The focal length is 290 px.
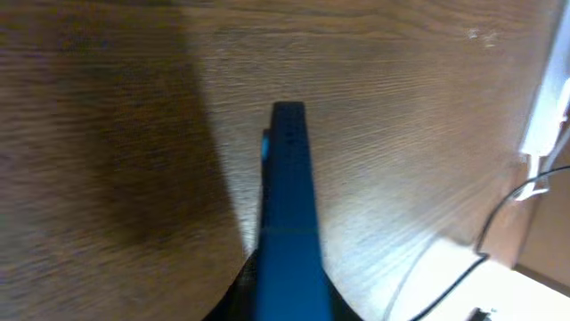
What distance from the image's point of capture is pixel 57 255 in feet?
0.252

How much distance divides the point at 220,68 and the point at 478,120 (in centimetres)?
25.5

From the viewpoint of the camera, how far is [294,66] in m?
0.111

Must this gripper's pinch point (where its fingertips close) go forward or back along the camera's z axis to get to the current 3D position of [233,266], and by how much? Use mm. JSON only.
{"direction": "forward", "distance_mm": 23}

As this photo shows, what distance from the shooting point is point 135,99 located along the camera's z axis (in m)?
0.079

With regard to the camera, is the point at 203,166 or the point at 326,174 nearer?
the point at 203,166

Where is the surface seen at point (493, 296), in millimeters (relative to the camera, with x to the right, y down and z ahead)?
(474, 307, 651)

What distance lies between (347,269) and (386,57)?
0.124 metres

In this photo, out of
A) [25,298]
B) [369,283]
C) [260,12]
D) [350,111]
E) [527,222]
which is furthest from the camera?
[527,222]

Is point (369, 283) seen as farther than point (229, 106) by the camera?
Yes

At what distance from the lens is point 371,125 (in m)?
0.153

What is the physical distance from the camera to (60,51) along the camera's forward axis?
0.066 meters

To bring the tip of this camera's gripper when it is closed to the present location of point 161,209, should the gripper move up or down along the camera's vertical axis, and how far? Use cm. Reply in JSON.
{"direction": "up", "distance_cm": 1.8}

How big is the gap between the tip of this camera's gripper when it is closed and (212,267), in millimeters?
32

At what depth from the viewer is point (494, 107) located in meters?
0.277

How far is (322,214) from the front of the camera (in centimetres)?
14.6

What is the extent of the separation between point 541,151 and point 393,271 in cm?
33.5

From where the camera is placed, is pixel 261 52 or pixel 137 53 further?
pixel 261 52

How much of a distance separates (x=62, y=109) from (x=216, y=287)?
0.270ft

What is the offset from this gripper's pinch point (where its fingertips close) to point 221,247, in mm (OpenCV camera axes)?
(-24, -1, 16)

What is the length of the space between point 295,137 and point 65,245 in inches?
2.70

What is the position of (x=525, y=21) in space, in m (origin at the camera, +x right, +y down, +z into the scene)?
(0.226, -0.131, 0.269)

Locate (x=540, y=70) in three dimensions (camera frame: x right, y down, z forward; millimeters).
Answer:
(313, -111, 352)

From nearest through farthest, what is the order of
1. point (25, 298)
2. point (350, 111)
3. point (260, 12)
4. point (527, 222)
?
point (25, 298)
point (260, 12)
point (350, 111)
point (527, 222)

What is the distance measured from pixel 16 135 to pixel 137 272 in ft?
0.169

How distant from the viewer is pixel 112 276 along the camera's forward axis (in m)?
0.088

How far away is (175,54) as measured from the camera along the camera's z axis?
0.083 metres
